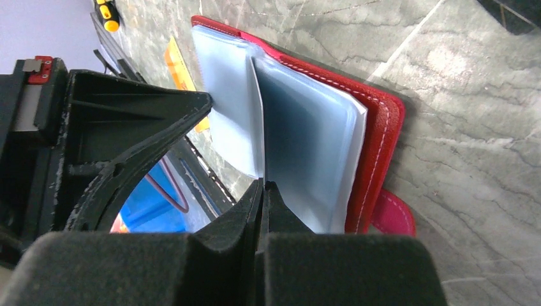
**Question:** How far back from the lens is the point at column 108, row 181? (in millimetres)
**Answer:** 136 millimetres

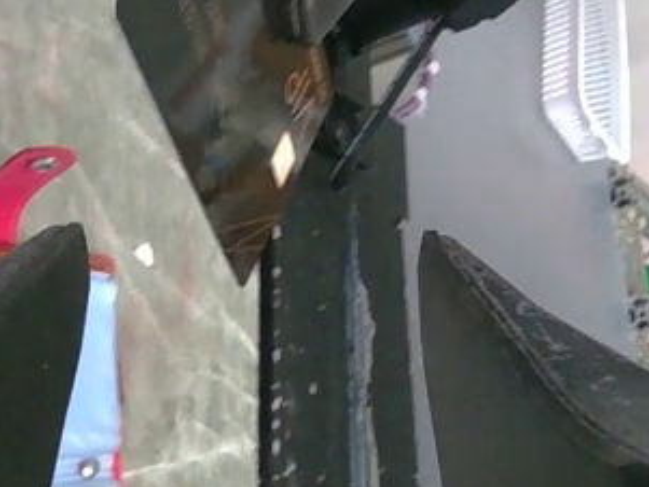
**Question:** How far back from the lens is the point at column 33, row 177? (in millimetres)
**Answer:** 318 millimetres

